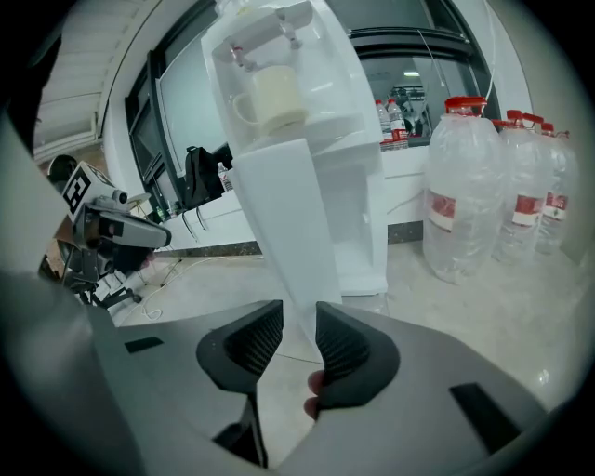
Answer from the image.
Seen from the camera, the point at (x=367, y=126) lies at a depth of 0.188 meters.
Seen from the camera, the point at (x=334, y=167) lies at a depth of 0.237 meters.
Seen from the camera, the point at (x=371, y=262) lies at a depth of 0.357 meters.
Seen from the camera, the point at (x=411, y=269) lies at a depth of 0.400 meters.
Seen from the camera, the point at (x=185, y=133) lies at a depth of 0.950 meters.
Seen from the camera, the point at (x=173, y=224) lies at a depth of 1.010 meters.
